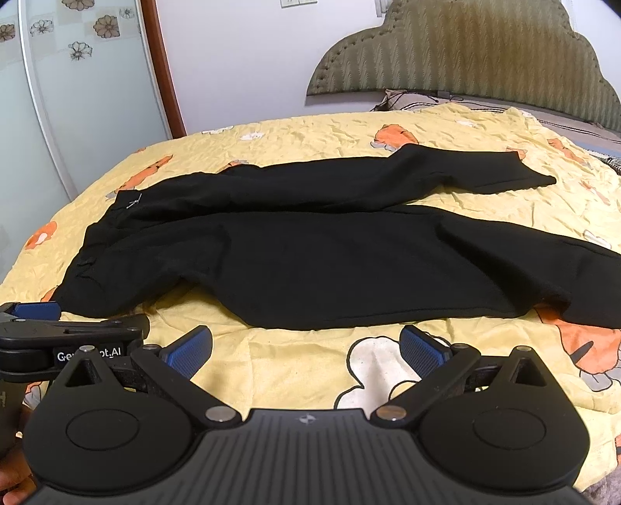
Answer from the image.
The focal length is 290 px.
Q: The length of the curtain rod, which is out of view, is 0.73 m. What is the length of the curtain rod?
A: 0.73 m
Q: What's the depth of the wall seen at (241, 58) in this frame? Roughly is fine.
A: 1153 millimetres
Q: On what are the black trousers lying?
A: The black trousers are lying on a yellow patterned blanket spread over the bed.
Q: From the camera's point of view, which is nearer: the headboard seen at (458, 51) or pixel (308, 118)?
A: pixel (308, 118)
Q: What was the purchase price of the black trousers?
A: The photo does not show what the trousers cost, so I cannot tell.
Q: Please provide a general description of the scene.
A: The photo shows a bed with an upholstered headboard, covered by a yellow blanket with orange and white designs, on which a pair of black trousers is laid out. A pale wall and a light-coloured panelled door with flower decorations are visible behind the bed. Black gripper parts with blue pads appear in the foreground.
